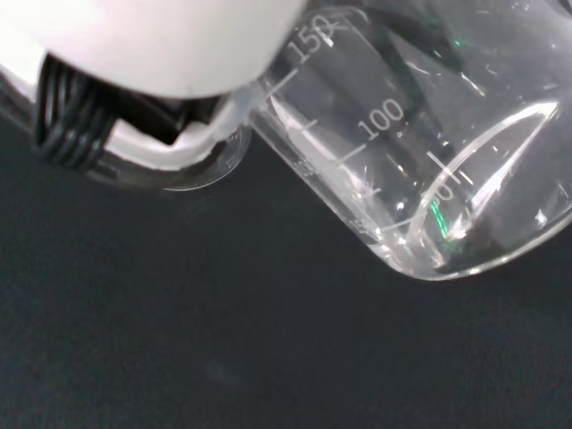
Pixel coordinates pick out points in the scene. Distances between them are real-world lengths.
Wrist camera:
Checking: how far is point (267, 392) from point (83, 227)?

10.5 centimeters or so.

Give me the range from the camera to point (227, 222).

It's about 24.0 centimeters away.

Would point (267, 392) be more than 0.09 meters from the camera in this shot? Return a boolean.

true

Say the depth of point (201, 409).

21.4 centimeters.

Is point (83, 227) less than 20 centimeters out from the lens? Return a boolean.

false

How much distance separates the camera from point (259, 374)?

Estimated at 21.9 centimeters.

